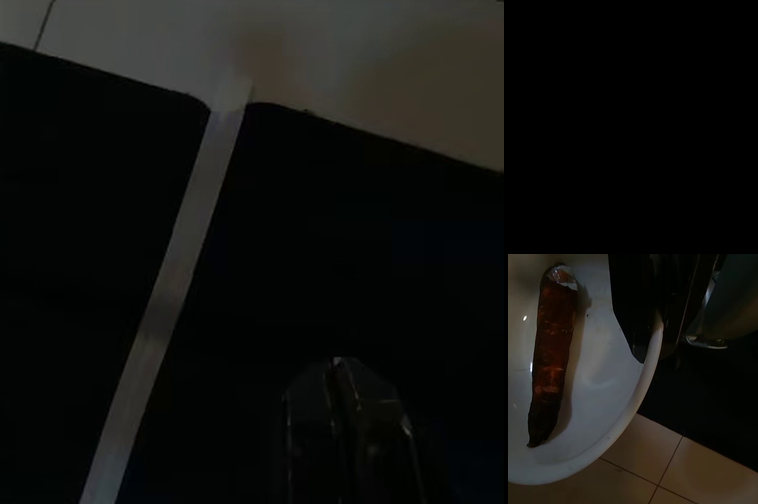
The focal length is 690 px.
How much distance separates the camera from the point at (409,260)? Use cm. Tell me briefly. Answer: About 67.6cm.
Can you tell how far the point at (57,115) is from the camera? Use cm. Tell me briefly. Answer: I'd say 74.5cm.
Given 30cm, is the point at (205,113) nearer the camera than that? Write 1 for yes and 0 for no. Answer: 0
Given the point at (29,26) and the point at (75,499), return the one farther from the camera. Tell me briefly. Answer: I think the point at (29,26).
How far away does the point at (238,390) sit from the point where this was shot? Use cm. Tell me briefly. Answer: The depth is 66.3cm.
